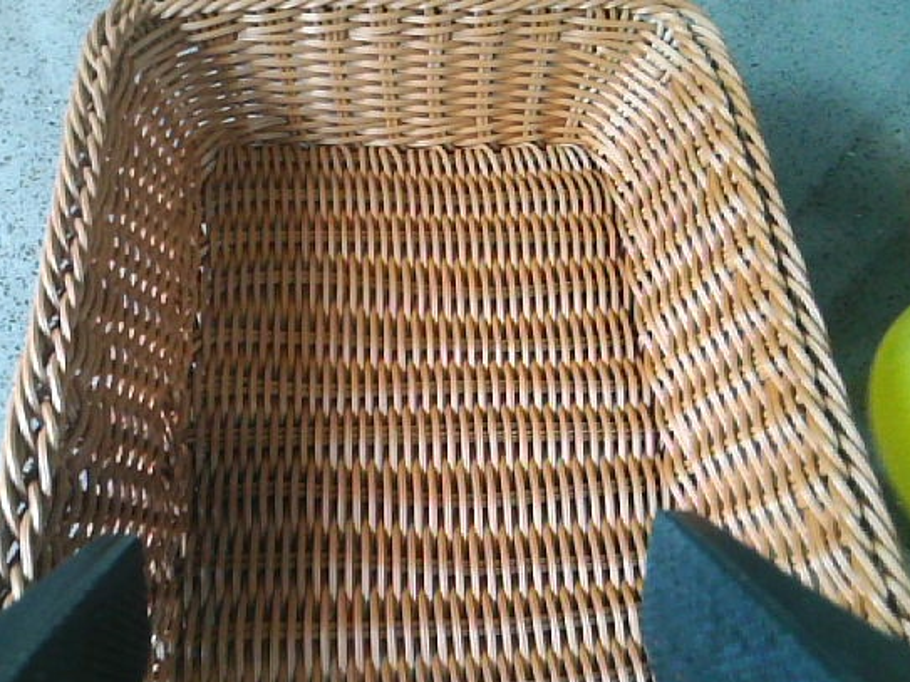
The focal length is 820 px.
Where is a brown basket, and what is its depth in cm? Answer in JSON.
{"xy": [424, 294], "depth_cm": 32.5}
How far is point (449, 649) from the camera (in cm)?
26.8
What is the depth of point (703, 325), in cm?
29.3
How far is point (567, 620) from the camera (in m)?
0.272
